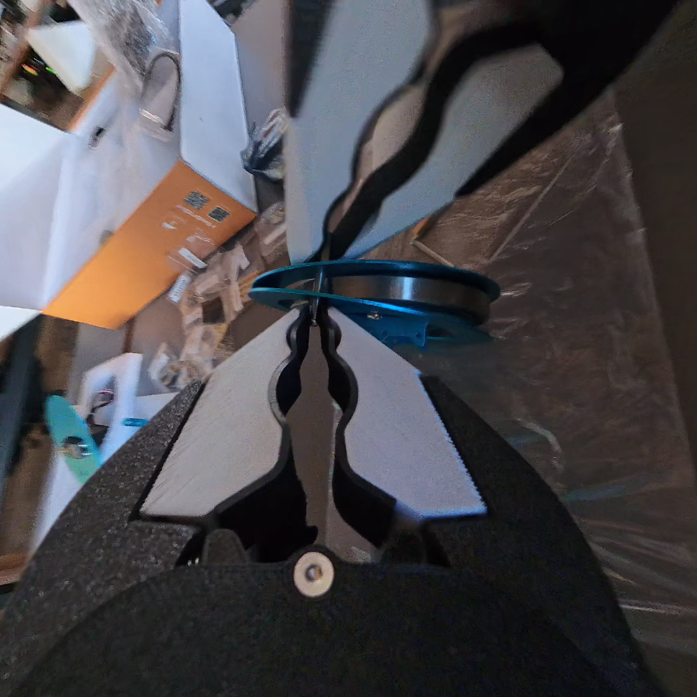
What is the distance between the surface at (483, 206) and the surface at (119, 470), measured point to point?
A: 356 mm
B: 537 mm
C: 236 mm
Answer: C: 236 mm
How far into the scene is the surface at (483, 206), counting from the camera?
A: 230 mm
B: 119 mm
Answer: A: 230 mm
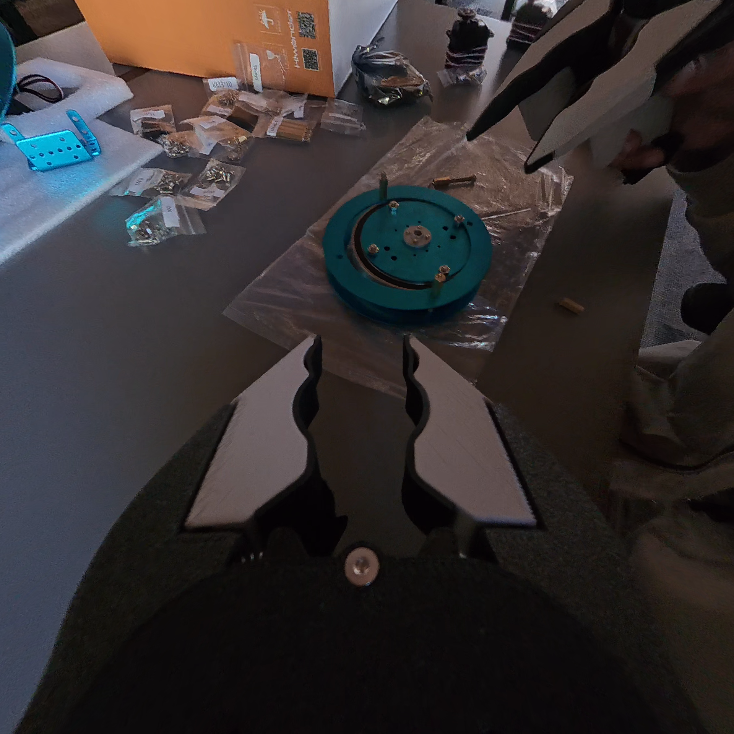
What is the distance between the grey table at (119, 357) and the surface at (284, 415), measured point to point?
A: 369 mm
B: 181 mm
Answer: B: 181 mm
How far into the scene is the grey table at (119, 357), counting from the camera?
A: 93 mm
B: 202 mm
Answer: B: 202 mm
